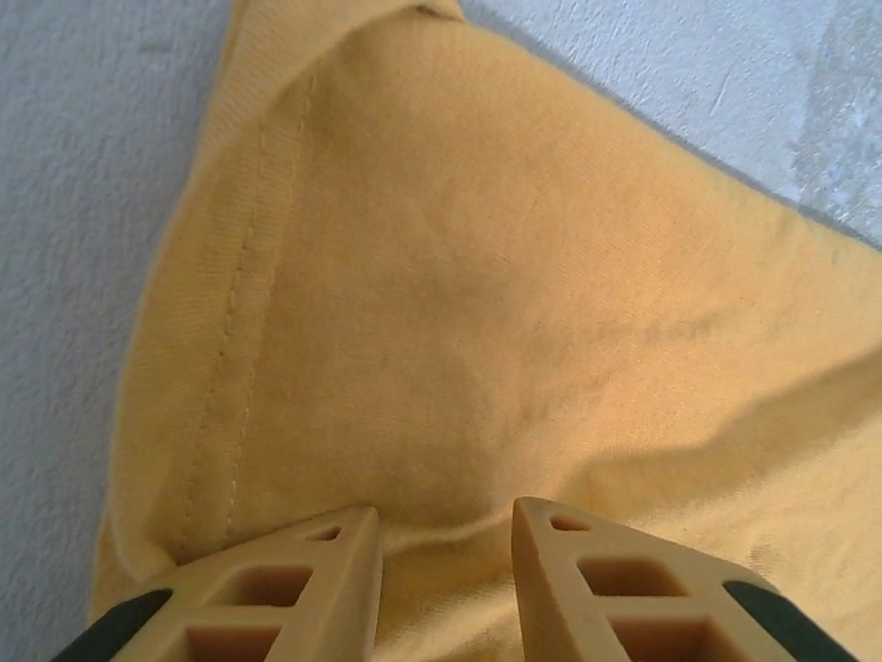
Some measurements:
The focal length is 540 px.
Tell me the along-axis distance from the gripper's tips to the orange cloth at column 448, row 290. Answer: 0.017 m.
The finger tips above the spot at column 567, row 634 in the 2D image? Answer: Yes.
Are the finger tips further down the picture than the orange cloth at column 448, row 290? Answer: Yes.
